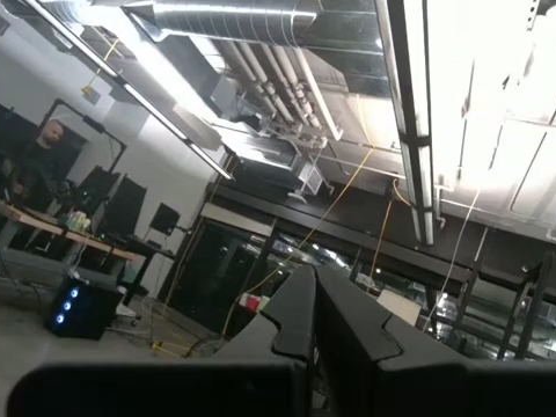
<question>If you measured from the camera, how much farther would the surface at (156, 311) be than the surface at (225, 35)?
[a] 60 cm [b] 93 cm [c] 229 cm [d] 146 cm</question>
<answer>[c]</answer>
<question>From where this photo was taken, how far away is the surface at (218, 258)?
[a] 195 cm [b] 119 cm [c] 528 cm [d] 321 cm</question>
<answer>[c]</answer>
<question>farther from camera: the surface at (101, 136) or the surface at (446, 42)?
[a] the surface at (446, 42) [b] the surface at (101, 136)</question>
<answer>[b]</answer>
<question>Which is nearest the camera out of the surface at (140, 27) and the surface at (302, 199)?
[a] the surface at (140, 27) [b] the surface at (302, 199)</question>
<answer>[a]</answer>
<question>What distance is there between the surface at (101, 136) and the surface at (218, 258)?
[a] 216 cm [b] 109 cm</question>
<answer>[a]</answer>
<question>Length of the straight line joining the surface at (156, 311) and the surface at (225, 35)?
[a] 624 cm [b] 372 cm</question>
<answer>[b]</answer>
